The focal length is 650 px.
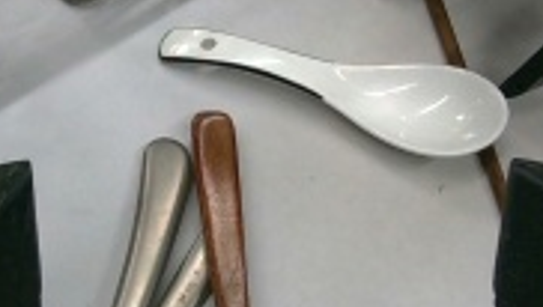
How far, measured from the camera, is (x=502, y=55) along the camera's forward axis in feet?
0.97

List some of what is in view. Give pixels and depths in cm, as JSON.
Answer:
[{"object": "white spoon", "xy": [389, 93], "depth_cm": 25.8}, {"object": "metal spoon", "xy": [132, 299], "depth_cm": 20.4}, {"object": "wooden spoon", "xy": [225, 287], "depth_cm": 21.0}]

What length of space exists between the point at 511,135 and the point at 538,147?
1.2cm

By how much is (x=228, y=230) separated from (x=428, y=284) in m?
0.07

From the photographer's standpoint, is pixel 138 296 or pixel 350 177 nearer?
pixel 138 296

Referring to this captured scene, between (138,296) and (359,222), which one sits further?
(359,222)

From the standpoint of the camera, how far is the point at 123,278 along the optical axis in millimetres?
208

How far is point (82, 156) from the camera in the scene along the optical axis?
0.23 meters

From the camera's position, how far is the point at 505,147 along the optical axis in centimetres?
27.1

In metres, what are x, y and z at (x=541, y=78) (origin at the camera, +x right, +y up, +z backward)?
(0.105, 0.029, -0.262)

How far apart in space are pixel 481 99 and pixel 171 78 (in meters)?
0.12

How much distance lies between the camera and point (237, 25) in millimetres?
276

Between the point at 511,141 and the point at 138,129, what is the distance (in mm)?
151

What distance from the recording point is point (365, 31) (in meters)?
0.29

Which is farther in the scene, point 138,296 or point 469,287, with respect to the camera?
point 469,287

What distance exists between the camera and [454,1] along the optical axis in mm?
306

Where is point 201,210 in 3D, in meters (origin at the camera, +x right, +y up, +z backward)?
(-0.025, -0.020, -0.224)

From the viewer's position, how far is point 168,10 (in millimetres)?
272
